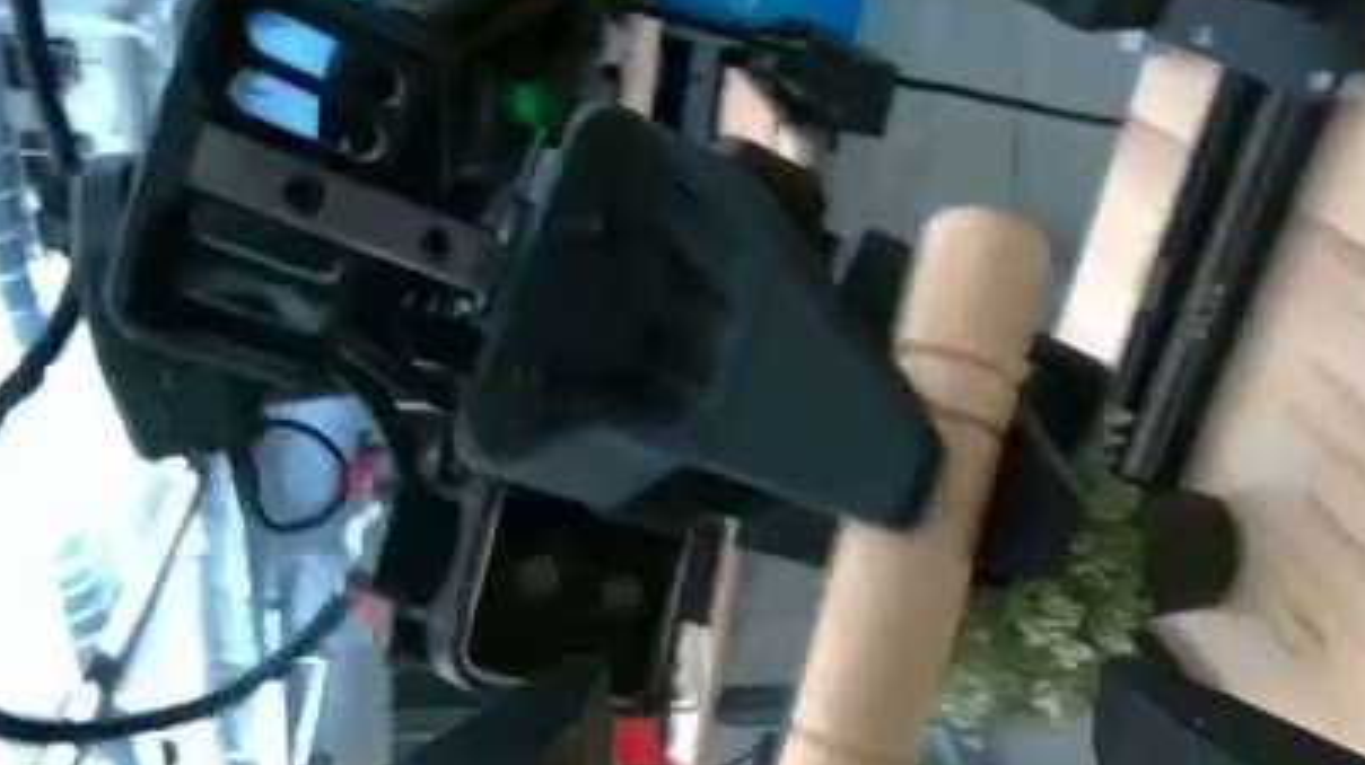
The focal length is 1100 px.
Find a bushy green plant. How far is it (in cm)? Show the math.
Pixel: (1048, 627)
Edge pixels: (981, 722), (1140, 502)
Apparent span = sqrt((1140 - 981)**2 + (722 - 502)**2) = 271 px
Real span ~ 13.2 cm
Depth = focal length * real span / apparent span = 1100 * 13.2 / 271 = 53.6 cm
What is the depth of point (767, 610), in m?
4.493
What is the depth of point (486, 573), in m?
0.209
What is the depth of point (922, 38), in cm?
338.1
